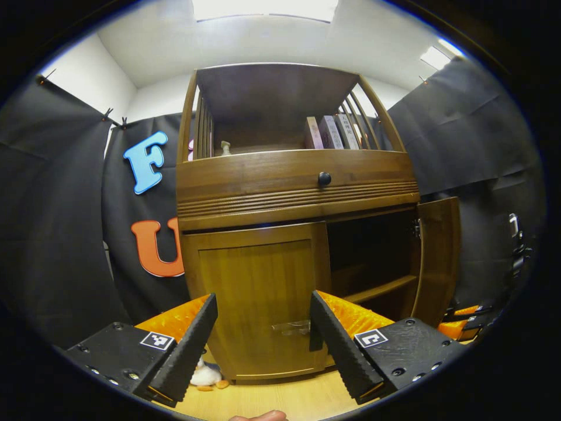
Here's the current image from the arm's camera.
closer one (the dark knob at (x=324, y=179), the shelf at (x=380, y=289))	the dark knob
the surface at (x=308, y=220) camera distance	32.9 cm
depth order the shoe cabinet at (x=297, y=193) vs the surface at (x=123, y=293) - farther	the surface at (x=123, y=293)
true distance the shelf at (x=380, y=289) to the shoe cabinet at (x=297, y=193)	33.7 cm
depth reading for the surface at (x=155, y=88)	109.9 cm
the surface at (x=164, y=147) to the dark knob at (x=324, y=179) dist	75.6 cm
the surface at (x=164, y=147) camera range	69.2 cm
depth to the surface at (x=139, y=216)	61.3 cm
